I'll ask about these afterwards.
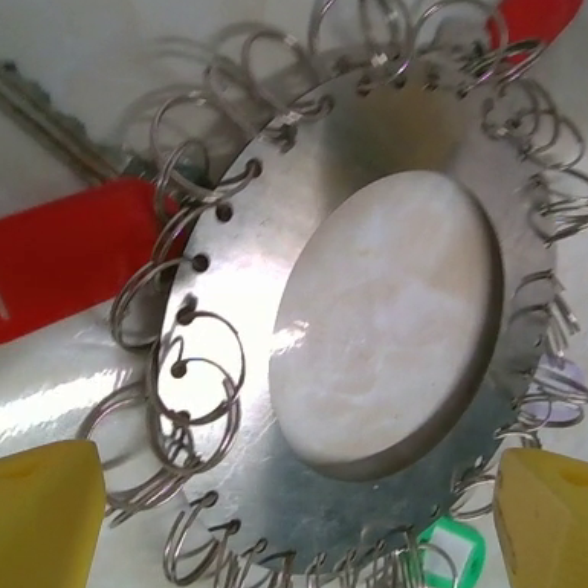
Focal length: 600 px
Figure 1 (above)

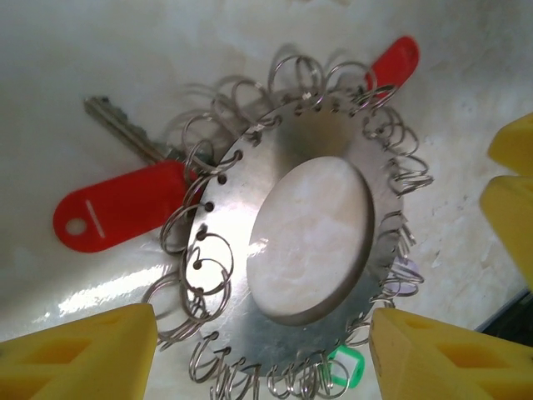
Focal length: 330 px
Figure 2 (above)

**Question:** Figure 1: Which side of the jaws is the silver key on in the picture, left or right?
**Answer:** Left

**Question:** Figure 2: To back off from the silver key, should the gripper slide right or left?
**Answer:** Right

